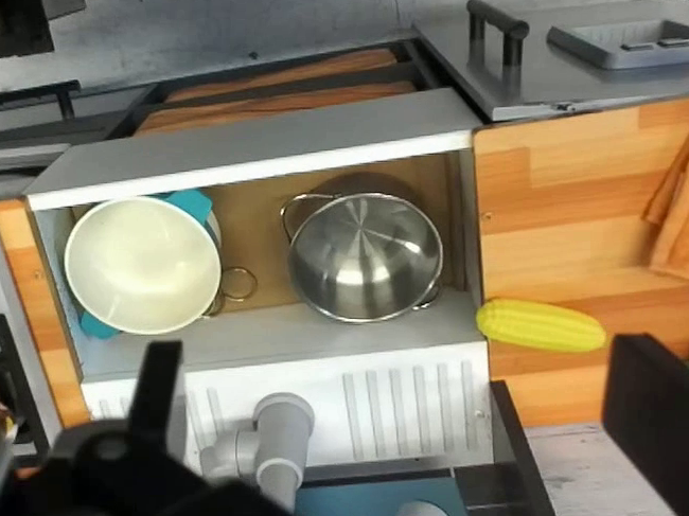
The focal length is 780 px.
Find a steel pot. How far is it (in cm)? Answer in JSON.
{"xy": [367, 256], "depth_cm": 64.5}
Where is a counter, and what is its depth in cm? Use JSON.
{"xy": [561, 181], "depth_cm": 53.6}
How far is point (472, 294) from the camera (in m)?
0.632
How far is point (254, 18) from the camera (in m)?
1.060
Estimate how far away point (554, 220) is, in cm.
54.7
